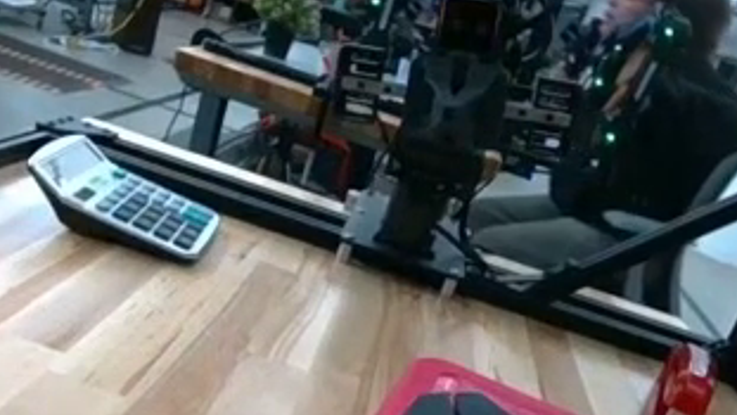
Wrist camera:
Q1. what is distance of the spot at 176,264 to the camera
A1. 625 mm

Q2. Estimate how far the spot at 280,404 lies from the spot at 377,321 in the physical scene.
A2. 186 mm

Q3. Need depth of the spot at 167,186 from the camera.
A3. 785 mm

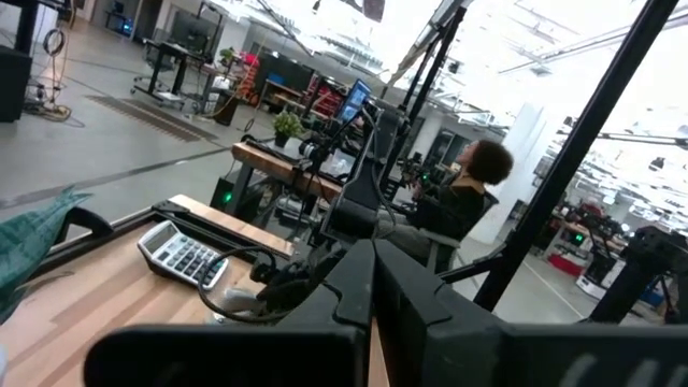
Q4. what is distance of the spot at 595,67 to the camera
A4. 4359 mm

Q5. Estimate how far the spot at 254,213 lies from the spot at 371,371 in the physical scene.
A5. 2075 mm

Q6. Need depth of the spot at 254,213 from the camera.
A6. 2545 mm

